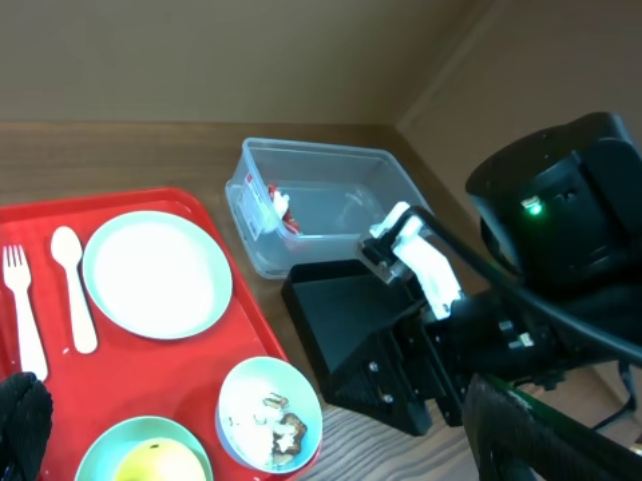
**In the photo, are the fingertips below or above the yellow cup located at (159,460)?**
above

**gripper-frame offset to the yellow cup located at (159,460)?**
3.2 in to the left, then 9.8 in down, then 6.7 in forward

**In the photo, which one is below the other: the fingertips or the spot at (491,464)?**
the spot at (491,464)

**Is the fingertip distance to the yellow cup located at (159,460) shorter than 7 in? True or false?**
false

